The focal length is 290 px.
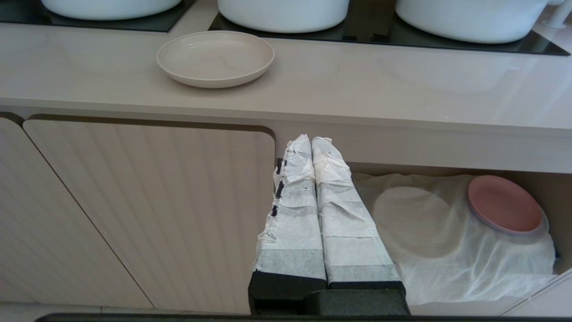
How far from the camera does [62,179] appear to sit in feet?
1.76

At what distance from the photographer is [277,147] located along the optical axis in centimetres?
47.7

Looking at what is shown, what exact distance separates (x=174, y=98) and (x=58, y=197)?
13.91 inches

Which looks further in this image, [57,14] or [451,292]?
[451,292]

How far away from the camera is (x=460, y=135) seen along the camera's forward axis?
45.5 cm

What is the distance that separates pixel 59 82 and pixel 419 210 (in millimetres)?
877

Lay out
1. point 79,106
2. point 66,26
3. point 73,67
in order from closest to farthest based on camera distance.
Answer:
1. point 79,106
2. point 73,67
3. point 66,26

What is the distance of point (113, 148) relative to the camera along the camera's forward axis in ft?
1.57

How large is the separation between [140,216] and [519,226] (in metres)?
0.97

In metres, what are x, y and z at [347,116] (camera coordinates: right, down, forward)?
(0.088, -0.073, 0.434)

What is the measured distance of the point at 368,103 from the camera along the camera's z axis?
1.509ft

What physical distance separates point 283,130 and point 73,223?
53.2cm

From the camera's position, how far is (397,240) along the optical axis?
77.4 centimetres

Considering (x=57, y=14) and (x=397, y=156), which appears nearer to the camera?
(x=397, y=156)

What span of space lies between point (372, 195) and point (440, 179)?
23.8 cm

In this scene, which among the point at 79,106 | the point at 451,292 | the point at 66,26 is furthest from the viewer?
the point at 451,292

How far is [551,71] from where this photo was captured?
22.62 inches

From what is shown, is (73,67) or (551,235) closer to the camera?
(73,67)

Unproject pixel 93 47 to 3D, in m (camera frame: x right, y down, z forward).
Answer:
(-0.368, -0.223, 0.549)

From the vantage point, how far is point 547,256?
0.79m

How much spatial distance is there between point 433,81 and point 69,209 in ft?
2.49

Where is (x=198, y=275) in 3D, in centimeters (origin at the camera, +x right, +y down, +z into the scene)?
(-24.8, 30.2, 80.4)

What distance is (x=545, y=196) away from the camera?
0.85m
